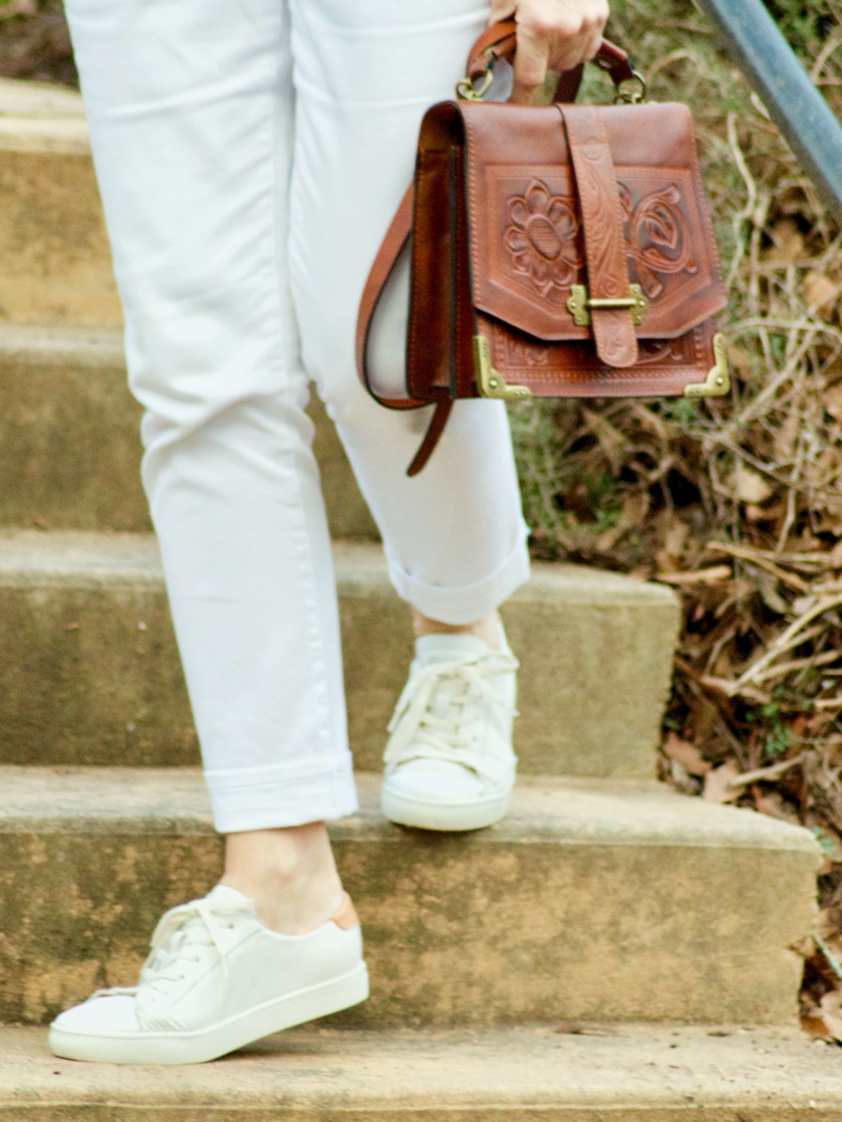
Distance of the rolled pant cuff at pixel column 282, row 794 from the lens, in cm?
around 150.6 centimetres
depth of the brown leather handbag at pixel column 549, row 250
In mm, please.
around 1451 millimetres
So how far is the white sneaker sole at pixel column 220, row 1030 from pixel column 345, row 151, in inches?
around 27.3 inches
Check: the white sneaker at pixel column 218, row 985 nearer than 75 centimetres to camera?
no
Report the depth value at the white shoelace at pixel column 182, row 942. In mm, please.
around 1513 millimetres
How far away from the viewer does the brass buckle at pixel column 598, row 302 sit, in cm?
around 144.5 centimetres
